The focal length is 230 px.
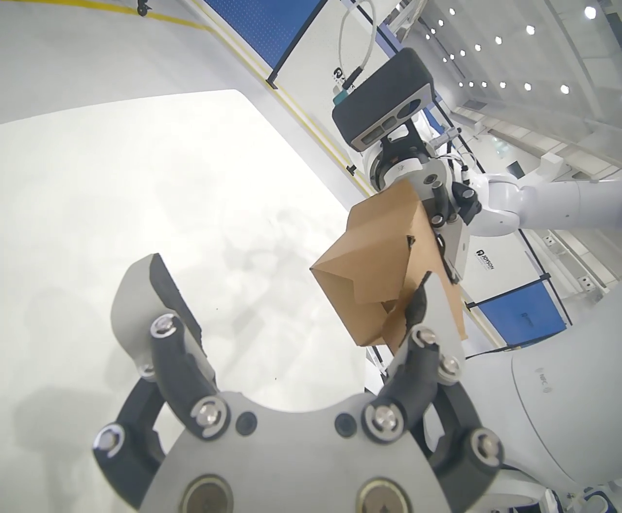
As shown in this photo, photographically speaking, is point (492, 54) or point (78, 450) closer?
point (78, 450)

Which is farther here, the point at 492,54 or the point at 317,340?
the point at 492,54

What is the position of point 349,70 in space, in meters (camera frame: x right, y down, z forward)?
(0.565, -2.068, 2.431)

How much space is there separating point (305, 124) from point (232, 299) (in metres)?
3.092

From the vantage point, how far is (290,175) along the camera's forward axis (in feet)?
1.929

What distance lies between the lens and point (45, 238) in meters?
0.196

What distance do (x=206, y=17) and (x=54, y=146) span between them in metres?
3.584

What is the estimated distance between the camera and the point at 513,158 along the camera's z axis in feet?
15.483

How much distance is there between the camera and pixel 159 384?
0.065m

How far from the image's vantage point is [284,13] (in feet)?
7.450

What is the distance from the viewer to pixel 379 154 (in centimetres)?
25.8

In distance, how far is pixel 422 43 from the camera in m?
4.851

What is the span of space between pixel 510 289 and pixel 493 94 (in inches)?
189.36

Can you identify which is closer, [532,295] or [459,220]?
[459,220]

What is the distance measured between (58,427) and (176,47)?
2526 mm

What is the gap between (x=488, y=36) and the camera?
4.112 m

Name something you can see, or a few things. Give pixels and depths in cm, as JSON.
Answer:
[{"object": "carton", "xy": [378, 253], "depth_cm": 14.8}]

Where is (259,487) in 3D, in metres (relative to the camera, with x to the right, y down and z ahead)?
(-0.008, 0.048, 0.046)
